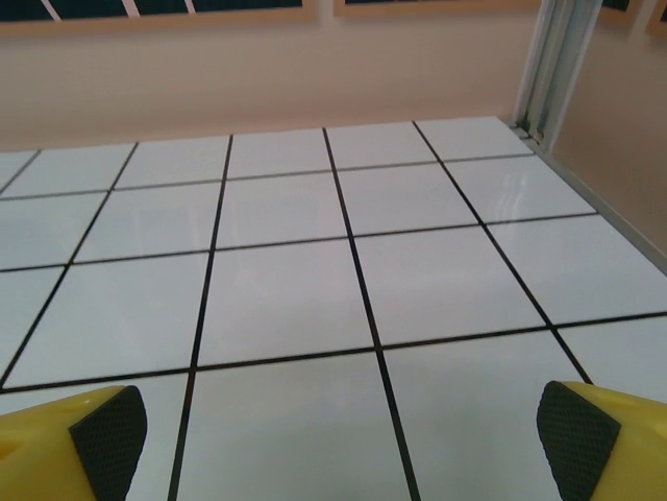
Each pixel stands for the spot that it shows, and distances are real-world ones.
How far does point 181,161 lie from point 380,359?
0.961ft

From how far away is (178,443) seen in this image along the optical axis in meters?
0.189

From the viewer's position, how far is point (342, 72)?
44.3 cm

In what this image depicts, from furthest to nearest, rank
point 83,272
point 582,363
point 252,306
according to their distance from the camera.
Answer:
point 83,272
point 252,306
point 582,363

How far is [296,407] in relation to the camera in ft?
0.661

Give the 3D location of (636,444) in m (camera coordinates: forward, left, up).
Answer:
(0.065, -0.048, -0.030)

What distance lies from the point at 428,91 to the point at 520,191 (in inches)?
7.21

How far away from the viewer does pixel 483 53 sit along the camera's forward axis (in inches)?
17.74

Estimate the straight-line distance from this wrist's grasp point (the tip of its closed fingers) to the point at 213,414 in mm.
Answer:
130

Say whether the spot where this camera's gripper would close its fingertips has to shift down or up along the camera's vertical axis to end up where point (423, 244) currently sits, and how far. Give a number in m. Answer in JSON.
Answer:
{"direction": "up", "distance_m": 0.042}

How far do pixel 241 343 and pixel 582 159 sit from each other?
392 mm

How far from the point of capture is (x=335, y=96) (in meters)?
0.454

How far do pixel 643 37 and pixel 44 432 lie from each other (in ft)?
1.551

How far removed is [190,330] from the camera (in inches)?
9.46

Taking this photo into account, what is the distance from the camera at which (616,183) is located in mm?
373

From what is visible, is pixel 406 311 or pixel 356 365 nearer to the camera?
pixel 356 365

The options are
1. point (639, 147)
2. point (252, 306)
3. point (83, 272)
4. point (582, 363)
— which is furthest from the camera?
point (639, 147)

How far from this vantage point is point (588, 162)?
1.346 ft

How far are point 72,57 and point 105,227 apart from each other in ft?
0.695

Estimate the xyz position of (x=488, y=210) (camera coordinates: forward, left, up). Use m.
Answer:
(0.327, -0.123, 0.036)

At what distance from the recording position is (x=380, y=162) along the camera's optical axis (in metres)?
0.391

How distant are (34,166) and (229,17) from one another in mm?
243

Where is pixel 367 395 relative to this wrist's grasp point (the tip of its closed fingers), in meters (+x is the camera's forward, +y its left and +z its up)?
(0.112, -0.015, -0.035)

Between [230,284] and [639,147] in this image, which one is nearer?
[230,284]

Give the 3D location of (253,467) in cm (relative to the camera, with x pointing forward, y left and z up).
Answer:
(18.0, 3.5, -9.3)

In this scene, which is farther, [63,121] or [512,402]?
[63,121]

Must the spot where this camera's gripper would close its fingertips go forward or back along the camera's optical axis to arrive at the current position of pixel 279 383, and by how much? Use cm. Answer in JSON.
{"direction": "forward", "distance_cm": 11.9}
